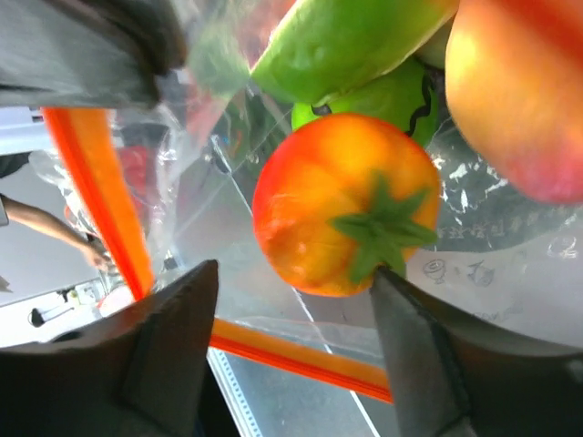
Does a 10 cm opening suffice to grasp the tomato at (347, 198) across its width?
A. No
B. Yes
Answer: B
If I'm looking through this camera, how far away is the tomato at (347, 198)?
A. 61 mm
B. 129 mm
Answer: B
